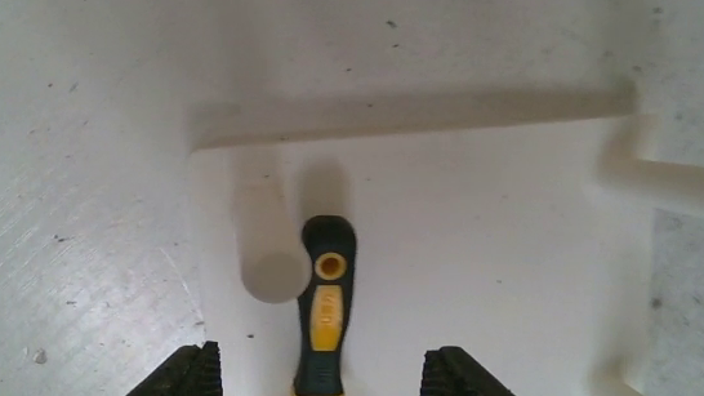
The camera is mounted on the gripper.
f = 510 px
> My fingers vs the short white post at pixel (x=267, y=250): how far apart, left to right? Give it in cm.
1.2 centimetres left
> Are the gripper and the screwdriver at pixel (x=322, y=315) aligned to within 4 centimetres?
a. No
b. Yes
b
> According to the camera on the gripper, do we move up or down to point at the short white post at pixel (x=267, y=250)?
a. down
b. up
b
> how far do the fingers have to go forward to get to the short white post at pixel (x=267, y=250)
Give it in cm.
1.4 centimetres
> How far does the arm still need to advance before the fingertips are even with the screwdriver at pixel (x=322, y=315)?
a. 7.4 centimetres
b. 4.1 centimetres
b
